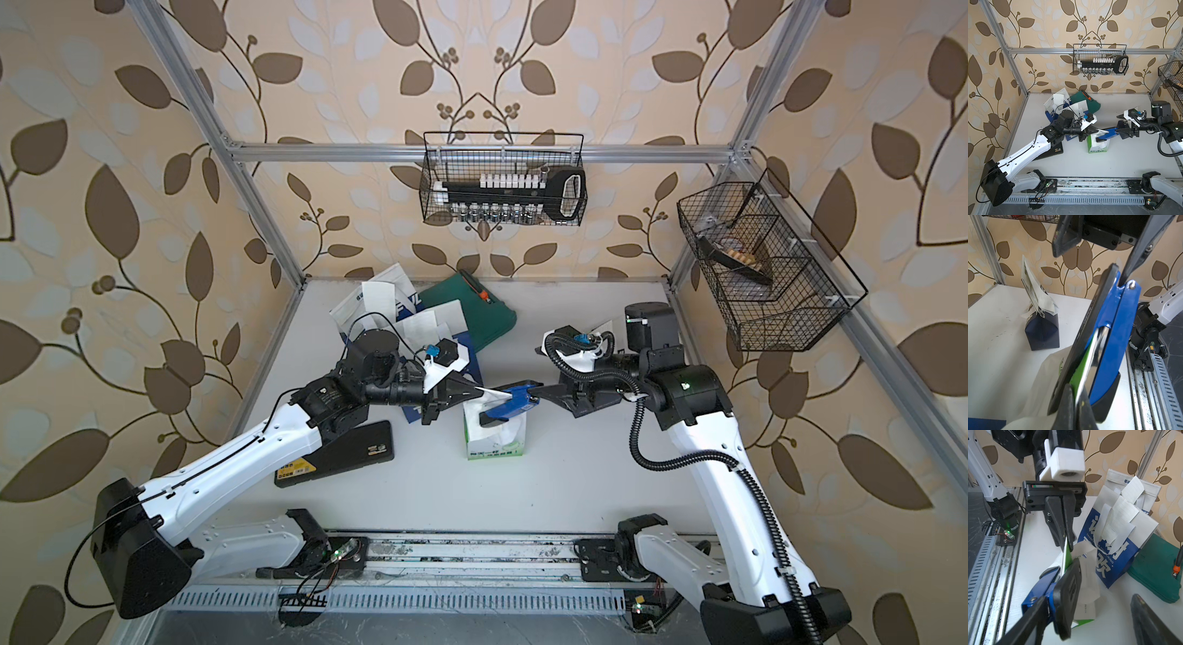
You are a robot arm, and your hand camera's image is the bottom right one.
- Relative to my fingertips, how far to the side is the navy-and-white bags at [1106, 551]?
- To be in line with the navy-and-white bags at [1106, 551], the fingertips should slide 6.5 cm right.
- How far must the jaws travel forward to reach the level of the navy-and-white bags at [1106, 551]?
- Moving straight along its axis, the tool tip reaches the level of the navy-and-white bags at [1106, 551] after 27.1 cm.
